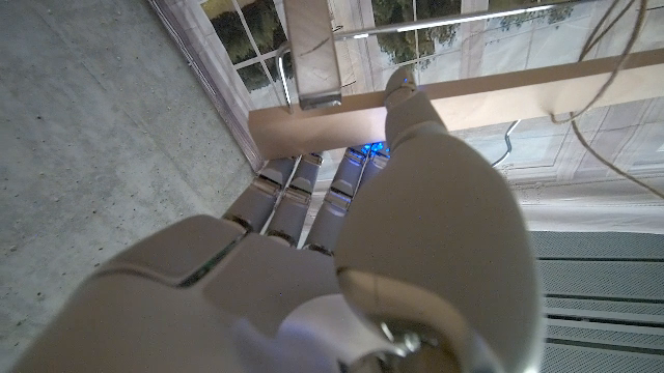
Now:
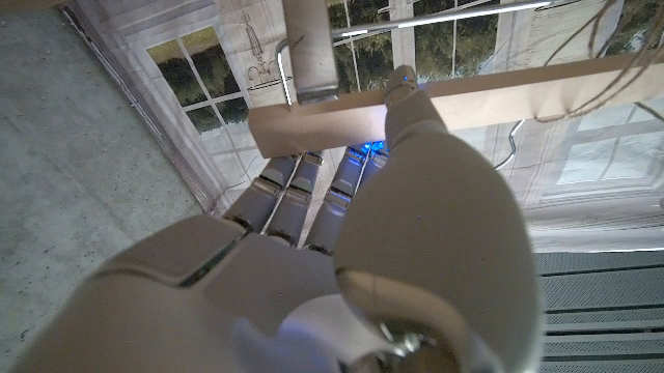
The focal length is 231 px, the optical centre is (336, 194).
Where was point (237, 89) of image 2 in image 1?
[285, 43]
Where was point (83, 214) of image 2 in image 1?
[156, 166]
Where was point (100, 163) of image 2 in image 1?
[166, 120]
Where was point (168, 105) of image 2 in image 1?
[221, 63]
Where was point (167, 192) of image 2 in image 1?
[221, 150]
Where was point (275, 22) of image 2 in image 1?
out of view
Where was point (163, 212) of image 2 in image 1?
[218, 169]
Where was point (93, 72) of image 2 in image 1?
[155, 31]
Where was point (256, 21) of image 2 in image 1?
out of view
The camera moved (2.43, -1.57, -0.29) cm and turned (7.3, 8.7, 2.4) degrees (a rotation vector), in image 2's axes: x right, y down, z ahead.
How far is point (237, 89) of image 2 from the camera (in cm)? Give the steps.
Match in image 1: (285, 43)
Lens distortion: small, but non-square pixels can throw off triangulation
Estimated depth ≈ 52.8 cm
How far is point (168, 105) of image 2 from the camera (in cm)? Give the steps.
Match in image 1: (221, 63)
Lens distortion: small, but non-square pixels can throw off triangulation
Estimated depth ≈ 56.4 cm
